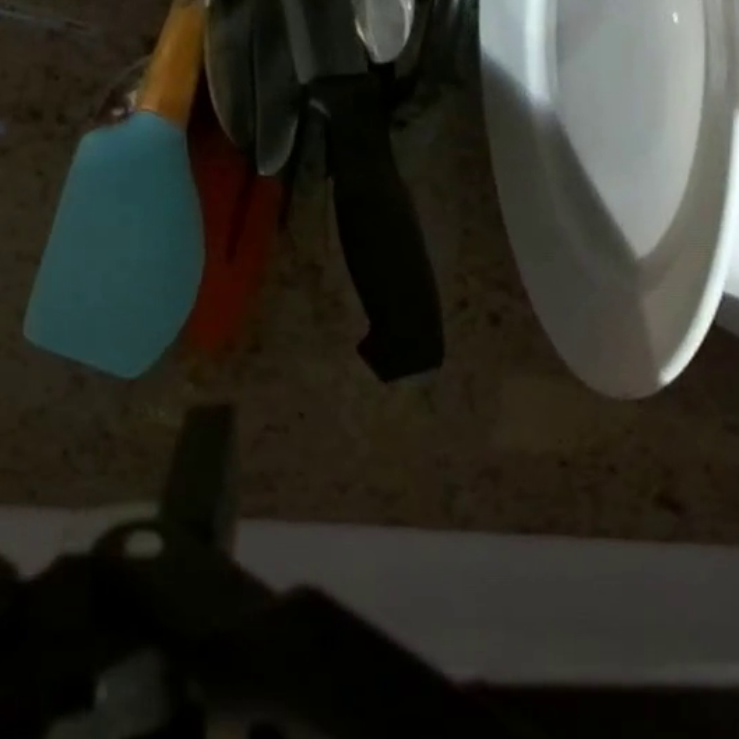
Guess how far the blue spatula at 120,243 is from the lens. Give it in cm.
Approximately 35.7 cm.
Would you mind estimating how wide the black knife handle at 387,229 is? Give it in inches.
Approximately 1.1 in.
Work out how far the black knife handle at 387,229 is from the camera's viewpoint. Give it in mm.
Approximately 357 mm.
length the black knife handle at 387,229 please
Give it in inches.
Approximately 4.2 in.
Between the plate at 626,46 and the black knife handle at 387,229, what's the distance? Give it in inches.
Approximately 3.9 in.
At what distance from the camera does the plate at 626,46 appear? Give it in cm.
Approximately 34.1 cm.
